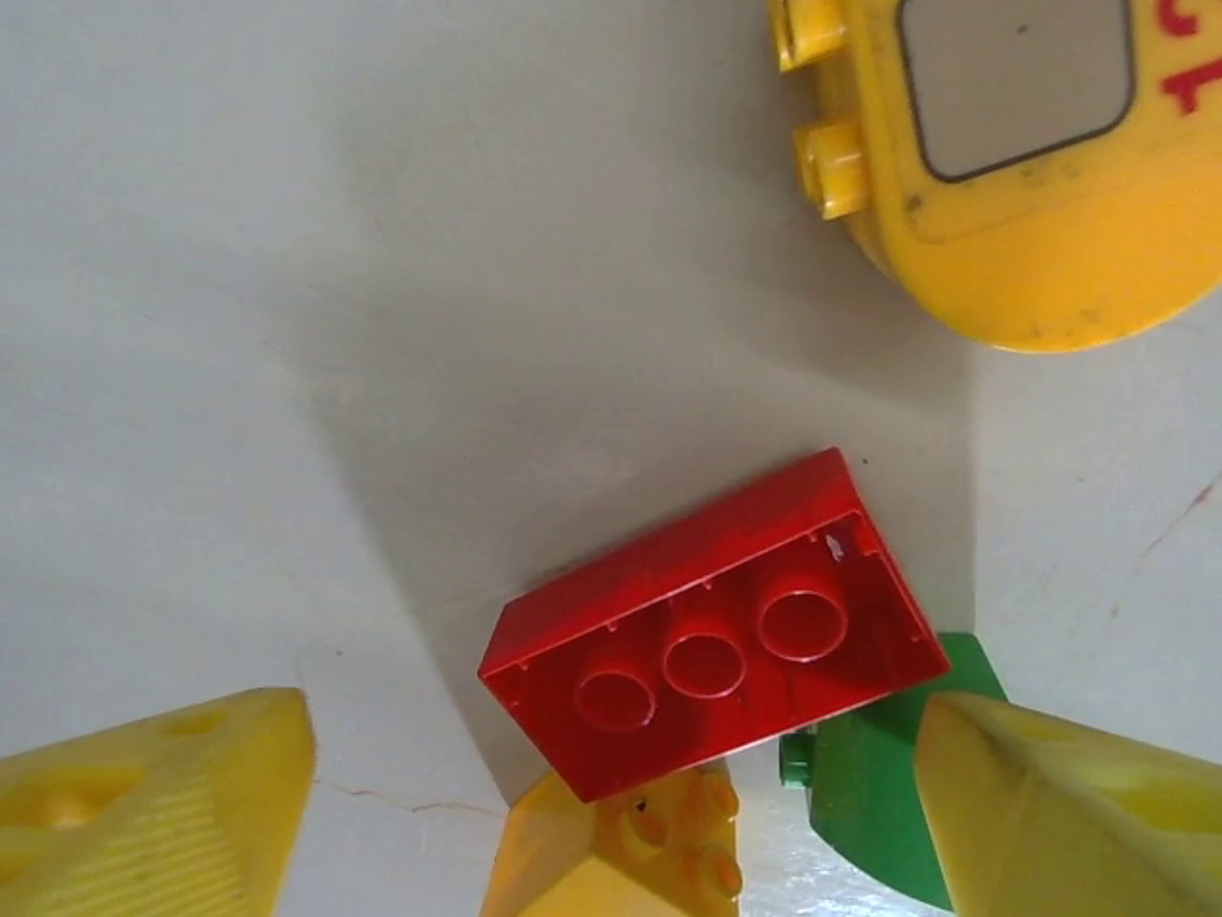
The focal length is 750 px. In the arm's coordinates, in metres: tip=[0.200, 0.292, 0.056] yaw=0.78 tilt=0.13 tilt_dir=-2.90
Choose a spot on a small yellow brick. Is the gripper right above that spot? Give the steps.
Small yellow brick: pixel (629, 841)
Spot straight below the gripper: (634, 618)
Gap right in the picture ≈ 0.000 m
Gap up in the picture ≈ -0.038 m
Picture right, in the arm's axes = (cos(yaw), sin(yaw)) = (cos(0.78), sin(0.78)) = (0.711, 0.703)
Picture up, in the arm's axes = (-sin(yaw), cos(yaw)) = (-0.703, 0.711)
Move = gap right × picture right + gap up × picture up = 0.000 × (0.711, 0.703) + (-0.038) × (-0.703, 0.711) = (0.027, -0.027) m
Target = tip + move = (0.200, 0.292) + (0.027, -0.027) = (0.227, 0.265) m
Distance to move = √(0.027² + (-0.027)²) = 0.038 m
Lined up (within 0.02 m)? 0.038 ≥ 0.02, so no
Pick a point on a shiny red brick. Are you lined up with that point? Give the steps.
Shiny red brick: pixel (716, 650)
Spot straight below the gripper: (634, 618)
Gap right in the picture ≈ 0.013 m
Gap up in the picture ≈ -0.004 m
Picture right, in the arm's axes = (cos(yaw), sin(yaw)) = (cos(0.78), sin(0.78)) = (0.711, 0.703)
Picture up, in the arm's axes = (-sin(yaw), cos(yaw)) = (-0.703, 0.711)
Move = gap right × picture right + gap up × picture up = 0.013 × (0.711, 0.703) + (-0.004) × (-0.703, 0.711) = (0.012, 0.006) m
Target = tip + move = (0.200, 0.292) + (0.012, 0.006) = (0.212, 0.298) m
Distance to move = √(0.012² + 0.006²) = 0.013 m
Lined up (within 0.02 m)? 0.013 < 0.02, so yes
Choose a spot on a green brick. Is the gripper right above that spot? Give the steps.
Green brick: pixel (869, 774)
Spot straight below the gripper: (634, 618)
Gap right in the picture ≈ 0.038 m
Gap up in the picture ≈ -0.023 m
Picture right, in the arm's axes = (cos(yaw), sin(yaw)) = (cos(0.78), sin(0.78)) = (0.711, 0.703)
Picture up, in the arm's axes = (-sin(yaw), cos(yaw)) = (-0.703, 0.711)
Move = gap right × picture right + gap up × picture up = 0.038 × (0.711, 0.703) + (-0.023) × (-0.703, 0.711) = (0.043, 0.010) m
Target = tip + move = (0.200, 0.292) + (0.043, 0.010) = (0.243, 0.302) m
Distance to move = √(0.043² + 0.010²) = 0.044 m
Lined up (within 0.02 m)? 0.044 ≥ 0.02, so no
